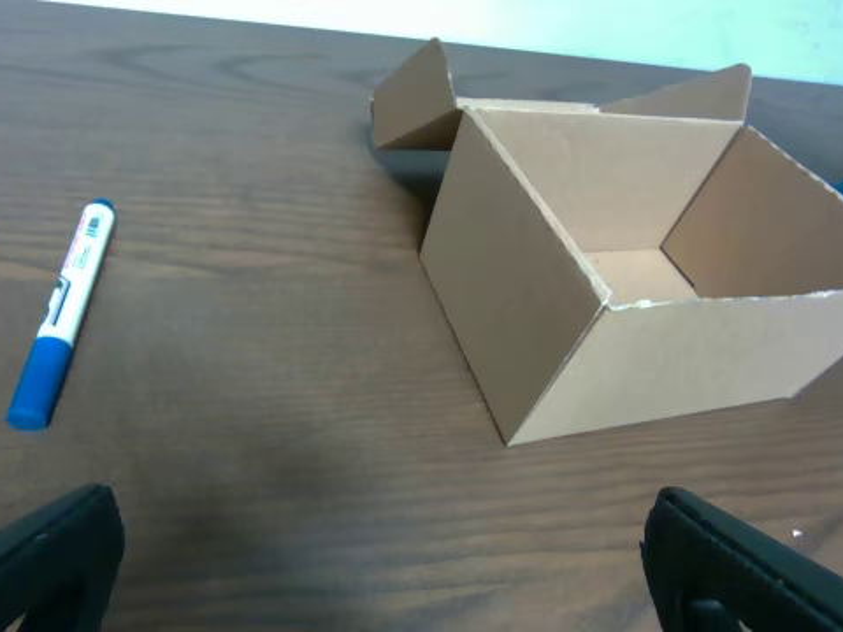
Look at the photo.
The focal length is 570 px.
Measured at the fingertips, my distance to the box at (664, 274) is 35.8 centimeters.
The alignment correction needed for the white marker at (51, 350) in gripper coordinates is 13.8 centimeters left and 4.7 centimeters down.
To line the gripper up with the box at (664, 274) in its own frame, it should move 19.6 centimeters right and 7.2 centimeters down.
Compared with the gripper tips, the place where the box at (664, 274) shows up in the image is higher.
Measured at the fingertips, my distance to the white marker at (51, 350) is 20.2 centimeters.
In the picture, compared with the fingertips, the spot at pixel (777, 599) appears lower.
